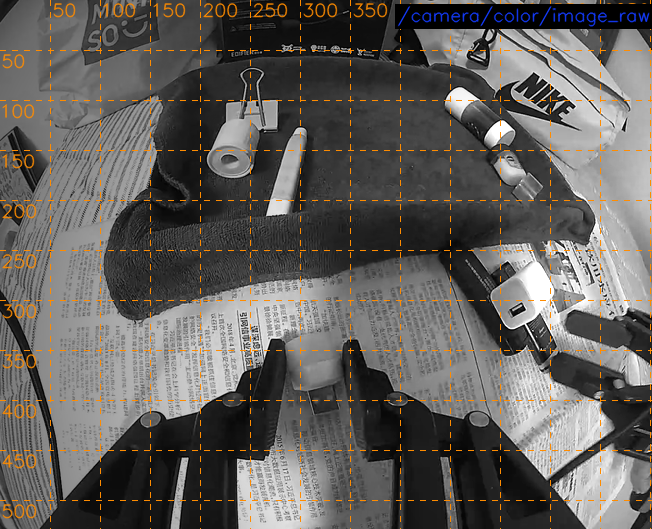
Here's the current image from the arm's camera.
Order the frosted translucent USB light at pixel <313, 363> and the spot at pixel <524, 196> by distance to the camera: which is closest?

the frosted translucent USB light at pixel <313, 363>

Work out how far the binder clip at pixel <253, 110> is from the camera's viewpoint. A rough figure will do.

approx. 182 millimetres

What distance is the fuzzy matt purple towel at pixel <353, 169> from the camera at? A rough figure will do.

approx. 179 millimetres

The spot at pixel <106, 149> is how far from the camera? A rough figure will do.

approx. 185 millimetres

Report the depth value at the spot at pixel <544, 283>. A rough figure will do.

approx. 116 millimetres

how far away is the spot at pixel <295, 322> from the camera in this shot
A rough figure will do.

approx. 132 millimetres

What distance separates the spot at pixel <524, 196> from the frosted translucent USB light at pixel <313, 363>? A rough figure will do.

approx. 218 millimetres

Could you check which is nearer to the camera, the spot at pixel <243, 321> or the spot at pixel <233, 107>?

the spot at pixel <243, 321>

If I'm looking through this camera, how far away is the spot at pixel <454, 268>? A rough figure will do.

approx. 149 millimetres

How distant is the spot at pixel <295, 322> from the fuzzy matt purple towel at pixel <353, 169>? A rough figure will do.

approx. 110 millimetres

